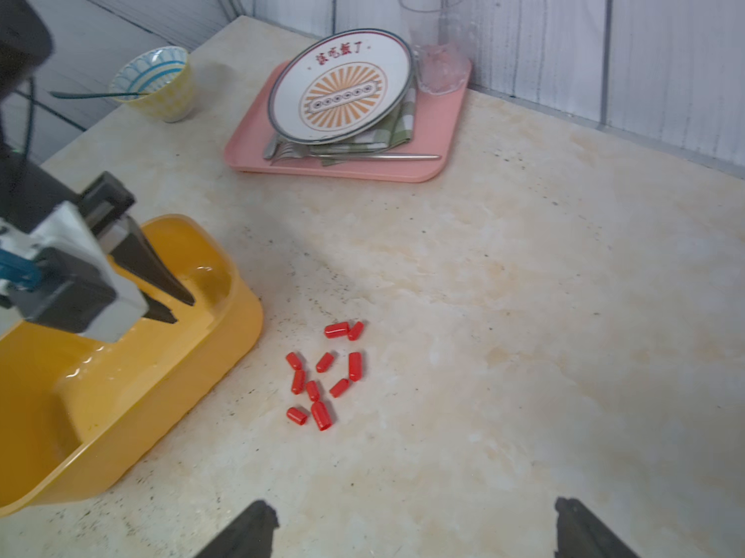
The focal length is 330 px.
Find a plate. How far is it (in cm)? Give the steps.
Location: (338, 88)
Edges: (268, 116), (411, 55)
Span in pixels = sqrt((411 - 268)^2 + (116 - 55)^2) = 155 px
Real span: about 19.8 cm
Depth = focal length * real span / span in pixels = 330 * 19.8 / 155 = 42.2 cm
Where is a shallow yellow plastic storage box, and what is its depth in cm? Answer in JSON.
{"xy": [63, 403], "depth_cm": 33.1}
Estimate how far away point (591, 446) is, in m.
0.251
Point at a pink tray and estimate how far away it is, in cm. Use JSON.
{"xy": [438, 108], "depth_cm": 43.0}
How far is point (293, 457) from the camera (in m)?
0.280
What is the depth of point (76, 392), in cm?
33.4
